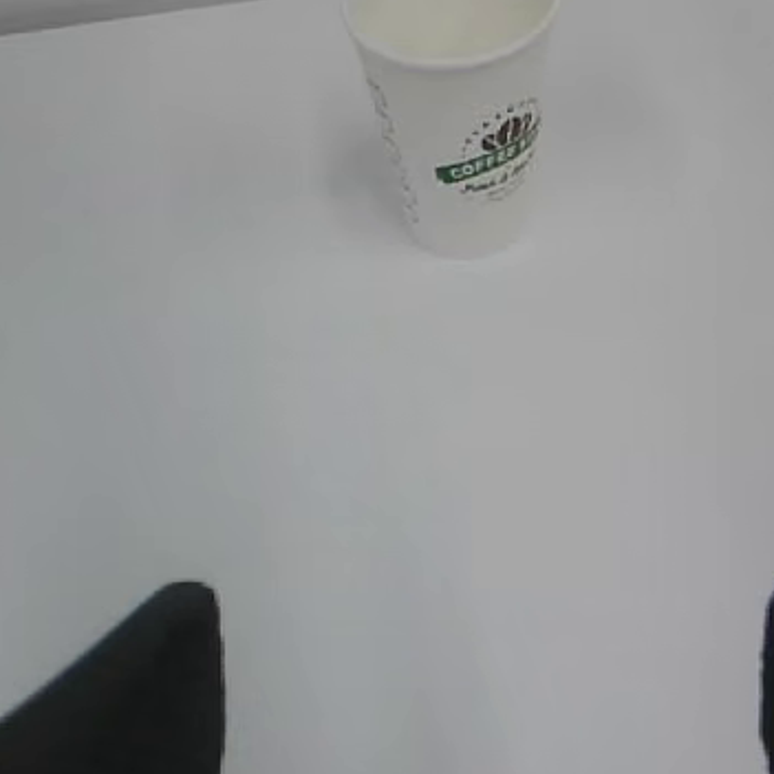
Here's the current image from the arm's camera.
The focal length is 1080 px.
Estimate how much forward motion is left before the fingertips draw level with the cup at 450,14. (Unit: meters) 0.401 meters
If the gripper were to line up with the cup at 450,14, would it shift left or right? left
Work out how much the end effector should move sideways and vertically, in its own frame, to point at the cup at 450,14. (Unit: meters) left: 0.014 meters and up: 0.050 meters
